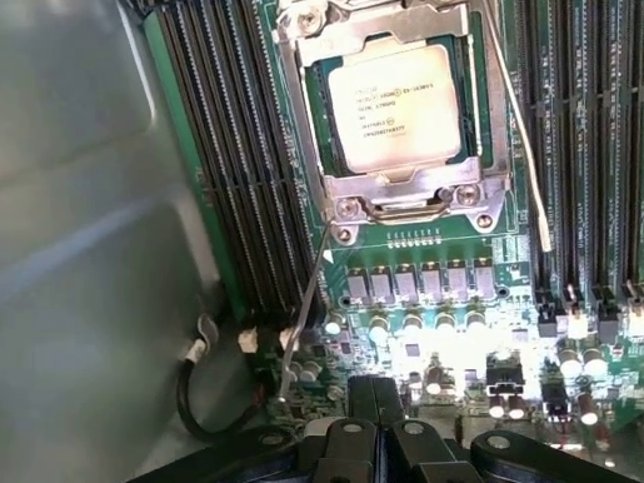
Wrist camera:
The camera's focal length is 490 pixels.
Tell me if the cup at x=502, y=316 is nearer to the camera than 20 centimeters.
not visible
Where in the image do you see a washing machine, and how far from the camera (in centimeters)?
washing machine not found
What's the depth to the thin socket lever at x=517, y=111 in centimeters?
16.9
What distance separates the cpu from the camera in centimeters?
17.5
